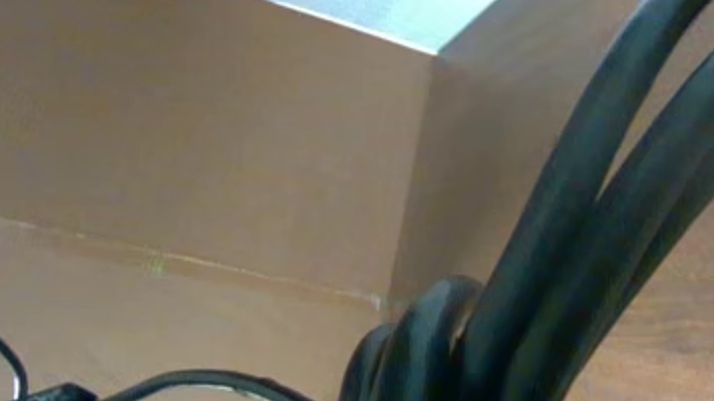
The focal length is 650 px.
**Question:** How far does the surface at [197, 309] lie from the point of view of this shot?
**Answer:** Somewhere near 96.2 centimetres.

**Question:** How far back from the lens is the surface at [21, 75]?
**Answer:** I'd say 95.1 centimetres.

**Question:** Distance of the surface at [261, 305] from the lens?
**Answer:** About 98.4 centimetres from the camera.

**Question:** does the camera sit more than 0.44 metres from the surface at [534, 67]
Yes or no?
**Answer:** yes

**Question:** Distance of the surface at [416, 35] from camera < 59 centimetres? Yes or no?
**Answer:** no

